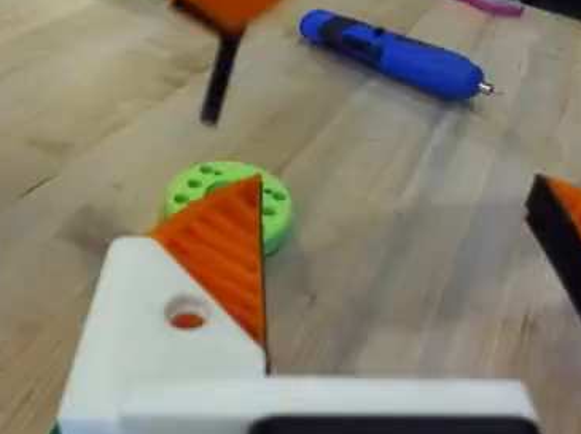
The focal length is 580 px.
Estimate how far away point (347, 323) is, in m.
0.355
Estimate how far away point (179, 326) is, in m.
0.109
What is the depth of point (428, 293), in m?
0.384
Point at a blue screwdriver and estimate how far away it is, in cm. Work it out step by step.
Location: (427, 65)
Endpoints: (304, 17), (493, 93)
Size in pixels = sqrt((493 - 304)^2 + (93 - 17)^2) = 204 px
Actual size ≈ 21.9 cm
Depth = focal length * actual size / size in pixels = 580 * 21.9 / 204 = 62.3 cm
